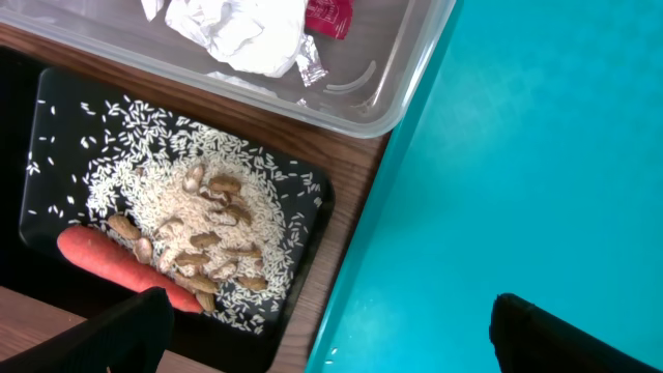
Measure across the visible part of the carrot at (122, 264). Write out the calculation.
Actual span ≈ 12.5 cm
Endpoints: (59, 235), (196, 299)
Apparent span = sqrt((196 - 59)^2 + (299 - 235)^2) = 151 px
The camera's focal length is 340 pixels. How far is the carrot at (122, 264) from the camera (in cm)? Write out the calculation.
Distance from the camera = focal length * actual span / apparent span = 340 * 12.5 / 151 = 28.1 cm
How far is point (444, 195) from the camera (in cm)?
26.3
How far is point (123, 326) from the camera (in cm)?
7.4
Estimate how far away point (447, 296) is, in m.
0.282
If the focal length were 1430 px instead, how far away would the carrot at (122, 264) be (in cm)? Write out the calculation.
Distance from the camera = focal length * actual span / apparent span = 1430 * 12.5 / 151 = 118.4 cm
